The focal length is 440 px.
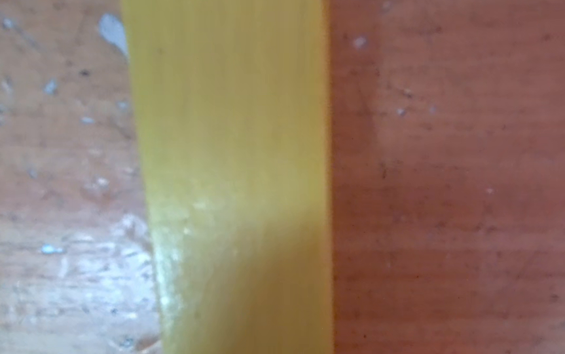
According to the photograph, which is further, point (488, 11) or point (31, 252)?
point (31, 252)

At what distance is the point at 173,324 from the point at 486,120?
2.50 inches

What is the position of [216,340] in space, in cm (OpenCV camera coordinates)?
(-1.1, 2.6, 7.5)

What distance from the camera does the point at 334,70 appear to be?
0.078 metres

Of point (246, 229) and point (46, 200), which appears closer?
point (246, 229)

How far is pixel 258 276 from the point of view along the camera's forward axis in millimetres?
72

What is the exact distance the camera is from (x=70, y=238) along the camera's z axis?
0.092m

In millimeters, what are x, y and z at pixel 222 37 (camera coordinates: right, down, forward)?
(-8, -18, 66)

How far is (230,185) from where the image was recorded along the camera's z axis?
0.070m

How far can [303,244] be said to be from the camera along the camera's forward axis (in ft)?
0.229

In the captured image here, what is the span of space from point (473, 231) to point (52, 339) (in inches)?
3.43

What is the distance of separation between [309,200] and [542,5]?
0.167ft

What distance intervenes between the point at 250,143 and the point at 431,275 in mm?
43

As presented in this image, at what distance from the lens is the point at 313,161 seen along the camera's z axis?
0.067 m

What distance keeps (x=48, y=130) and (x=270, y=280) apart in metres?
0.049

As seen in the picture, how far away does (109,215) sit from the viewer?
9.0cm

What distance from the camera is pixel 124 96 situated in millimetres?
85

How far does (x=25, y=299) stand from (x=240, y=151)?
0.191ft

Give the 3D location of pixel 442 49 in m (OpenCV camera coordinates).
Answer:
(0.028, -0.021, 0.075)

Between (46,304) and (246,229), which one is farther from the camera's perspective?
(46,304)

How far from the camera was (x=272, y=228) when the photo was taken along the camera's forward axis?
0.070 m
